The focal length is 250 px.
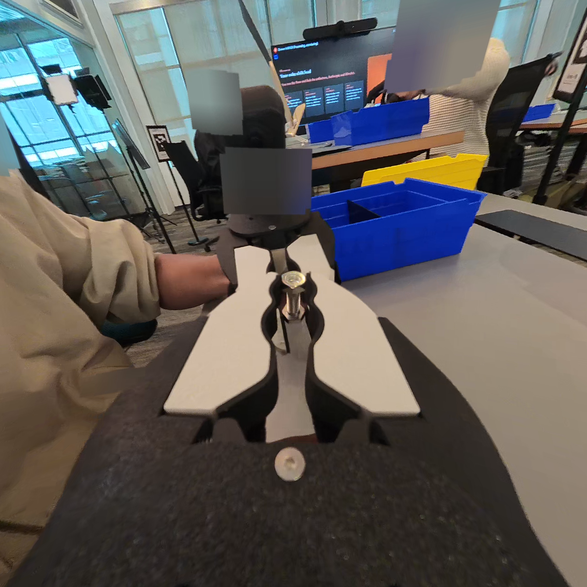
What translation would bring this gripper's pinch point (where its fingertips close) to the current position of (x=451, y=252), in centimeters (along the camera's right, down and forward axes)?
(28.0, -6.3, 29.1)

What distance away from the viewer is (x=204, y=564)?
38mm

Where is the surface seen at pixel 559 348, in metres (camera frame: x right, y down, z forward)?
(0.274, 0.056, 0.254)

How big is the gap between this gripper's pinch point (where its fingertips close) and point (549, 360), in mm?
283

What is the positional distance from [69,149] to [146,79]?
1625 mm

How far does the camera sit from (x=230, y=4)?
3.56 meters

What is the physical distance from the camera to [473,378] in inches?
9.50

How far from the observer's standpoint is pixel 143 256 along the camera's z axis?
1.240ft

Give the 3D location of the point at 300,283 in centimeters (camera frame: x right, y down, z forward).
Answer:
(0.4, -0.6, 13.5)

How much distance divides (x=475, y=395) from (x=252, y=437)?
8.21 inches

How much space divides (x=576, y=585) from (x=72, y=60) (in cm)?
569.0

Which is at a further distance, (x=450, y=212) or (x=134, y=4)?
(x=134, y=4)

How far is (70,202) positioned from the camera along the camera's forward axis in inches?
144.29

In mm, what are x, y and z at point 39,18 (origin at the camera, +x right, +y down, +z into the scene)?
(-2770, -3008, 2690)

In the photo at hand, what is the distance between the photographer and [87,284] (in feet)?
1.17

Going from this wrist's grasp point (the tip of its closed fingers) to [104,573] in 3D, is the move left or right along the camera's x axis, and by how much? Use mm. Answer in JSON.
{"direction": "left", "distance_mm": 28}

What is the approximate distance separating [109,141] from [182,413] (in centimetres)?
519.6

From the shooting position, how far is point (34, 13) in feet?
8.63

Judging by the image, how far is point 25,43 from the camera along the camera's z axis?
3163 millimetres

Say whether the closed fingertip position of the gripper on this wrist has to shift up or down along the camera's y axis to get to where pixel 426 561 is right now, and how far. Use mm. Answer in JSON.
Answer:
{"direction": "down", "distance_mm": 51}

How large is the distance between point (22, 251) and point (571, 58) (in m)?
1.57

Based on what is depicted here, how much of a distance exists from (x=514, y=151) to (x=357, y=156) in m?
2.64

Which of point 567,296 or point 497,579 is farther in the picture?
point 567,296

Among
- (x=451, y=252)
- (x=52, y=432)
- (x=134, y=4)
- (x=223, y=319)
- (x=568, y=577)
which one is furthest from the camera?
(x=134, y=4)

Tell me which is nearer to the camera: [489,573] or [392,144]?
[489,573]

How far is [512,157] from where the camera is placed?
7.750 ft

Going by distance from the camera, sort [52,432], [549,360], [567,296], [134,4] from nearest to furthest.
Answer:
[549,360] → [52,432] → [567,296] → [134,4]
